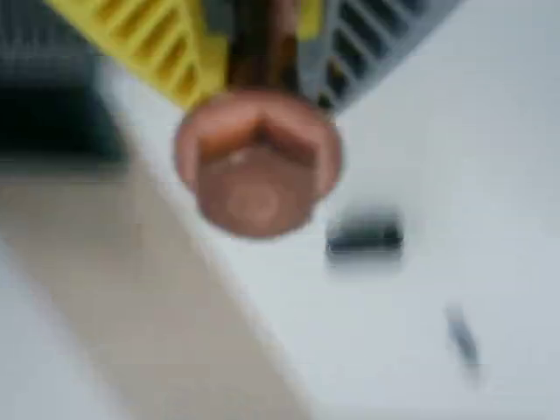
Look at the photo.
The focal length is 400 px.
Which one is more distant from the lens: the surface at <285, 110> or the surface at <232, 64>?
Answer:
the surface at <232, 64>
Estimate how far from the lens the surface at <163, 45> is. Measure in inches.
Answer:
approximately 3.1 inches
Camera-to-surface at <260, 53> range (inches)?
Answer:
approximately 3.2 inches
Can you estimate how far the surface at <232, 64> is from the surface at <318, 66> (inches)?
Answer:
approximately 0.7 inches
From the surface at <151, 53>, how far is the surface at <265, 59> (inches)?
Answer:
approximately 0.9 inches
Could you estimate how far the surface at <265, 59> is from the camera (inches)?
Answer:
approximately 3.2 inches
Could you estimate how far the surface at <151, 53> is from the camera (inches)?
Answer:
approximately 3.1 inches
